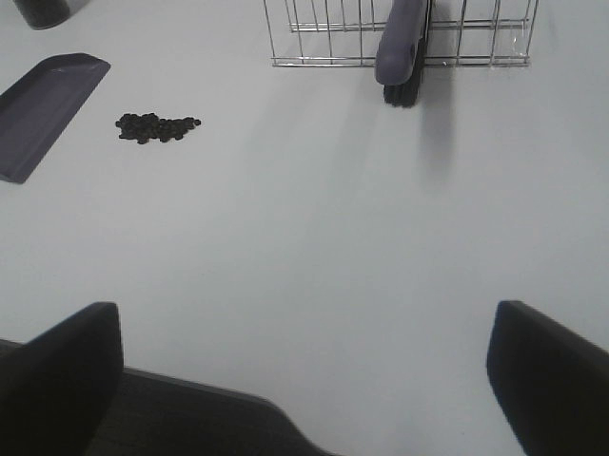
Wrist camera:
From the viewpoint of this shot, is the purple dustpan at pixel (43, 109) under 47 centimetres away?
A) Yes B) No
B)

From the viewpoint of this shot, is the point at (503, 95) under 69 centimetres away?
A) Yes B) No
A)

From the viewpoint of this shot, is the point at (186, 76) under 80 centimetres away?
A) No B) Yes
B)

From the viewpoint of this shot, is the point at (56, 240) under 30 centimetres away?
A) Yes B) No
B)

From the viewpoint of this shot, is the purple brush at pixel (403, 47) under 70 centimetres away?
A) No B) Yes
B)

